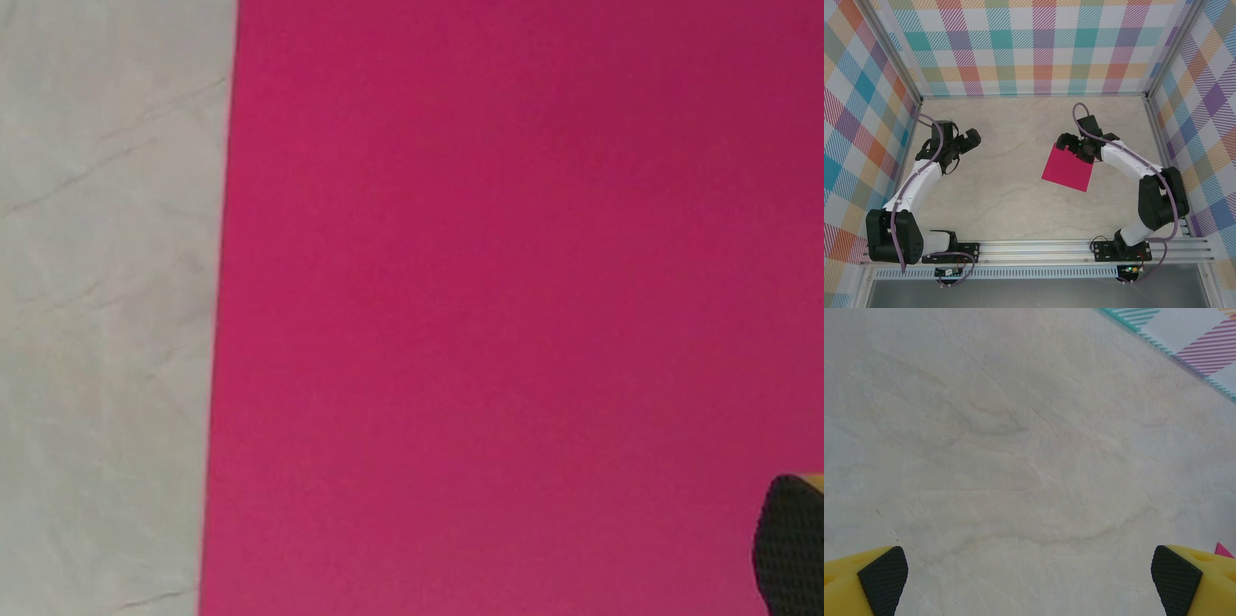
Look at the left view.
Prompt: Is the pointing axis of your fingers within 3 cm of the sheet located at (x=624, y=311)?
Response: No

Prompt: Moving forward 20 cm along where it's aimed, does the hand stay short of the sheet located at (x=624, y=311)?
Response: No

